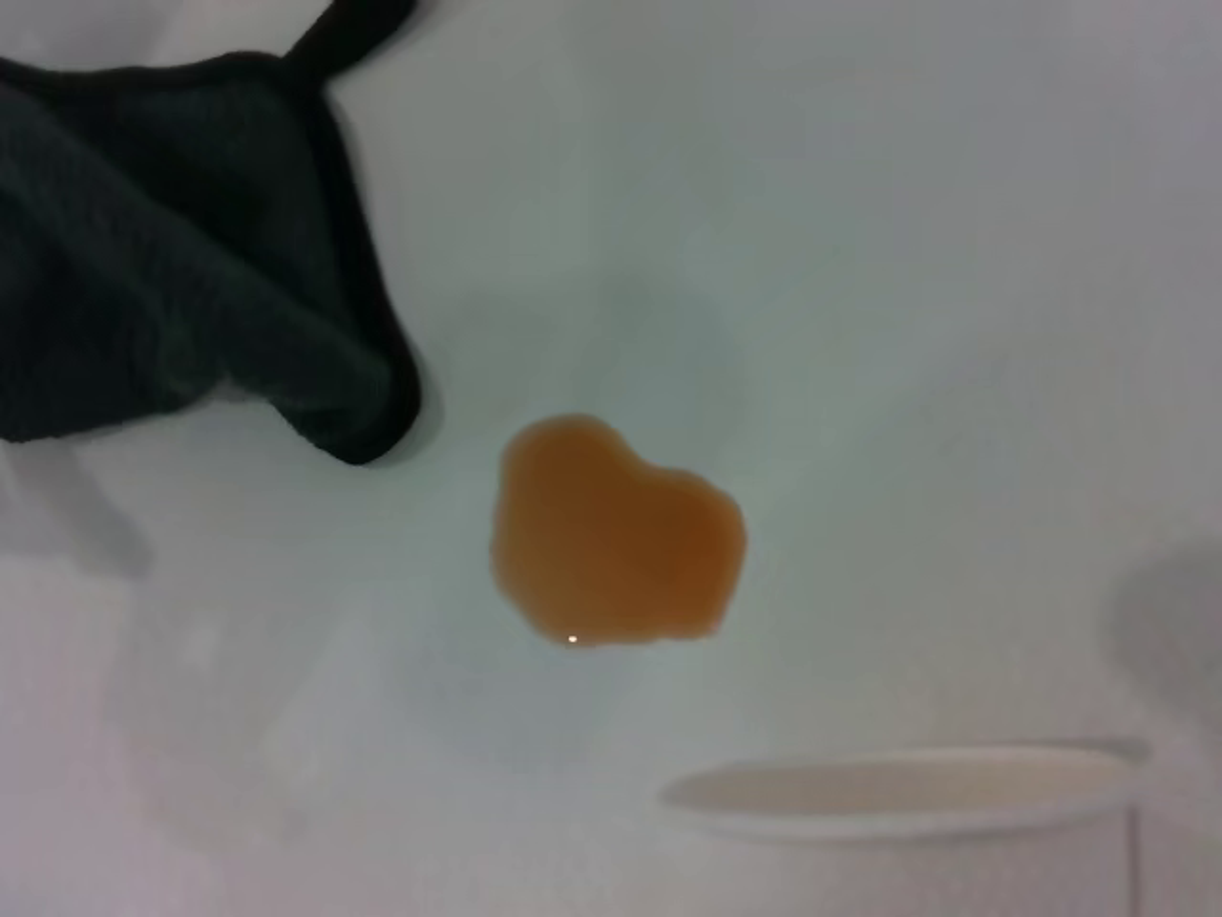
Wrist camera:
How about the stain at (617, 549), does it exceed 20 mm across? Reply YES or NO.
YES
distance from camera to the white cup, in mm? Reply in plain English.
Roughly 208 mm from the viewpoint.
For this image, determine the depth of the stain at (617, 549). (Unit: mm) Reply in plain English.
Around 233 mm.
